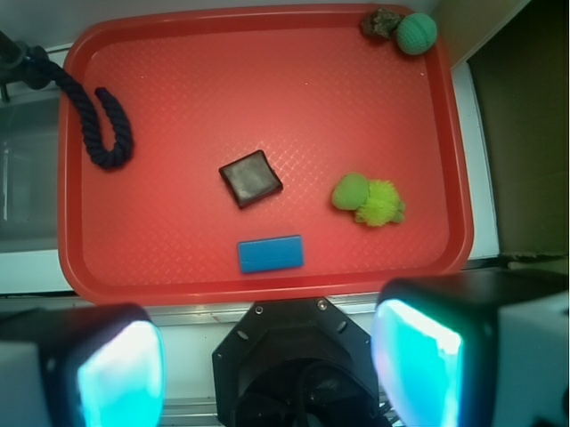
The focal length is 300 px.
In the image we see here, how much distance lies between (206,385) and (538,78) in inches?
16.74

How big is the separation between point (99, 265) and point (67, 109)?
0.166 metres

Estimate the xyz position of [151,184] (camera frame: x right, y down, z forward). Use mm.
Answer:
(-124, -35, 304)

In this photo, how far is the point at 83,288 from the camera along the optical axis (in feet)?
0.917

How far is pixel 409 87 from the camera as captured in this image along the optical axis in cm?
31.3

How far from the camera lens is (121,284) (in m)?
0.295

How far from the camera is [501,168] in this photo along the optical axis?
29.3 cm

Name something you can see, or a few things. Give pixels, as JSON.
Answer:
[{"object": "blue rope", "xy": [89, 119]}]

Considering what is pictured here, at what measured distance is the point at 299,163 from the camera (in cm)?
30.7

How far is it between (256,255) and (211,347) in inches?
4.09

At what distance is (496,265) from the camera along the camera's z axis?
11.86 inches

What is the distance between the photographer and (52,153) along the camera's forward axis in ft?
1.035

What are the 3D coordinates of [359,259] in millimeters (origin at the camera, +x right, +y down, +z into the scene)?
(90, 42, 298)

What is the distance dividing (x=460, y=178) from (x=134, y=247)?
0.340 meters

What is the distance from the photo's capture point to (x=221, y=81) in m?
0.314
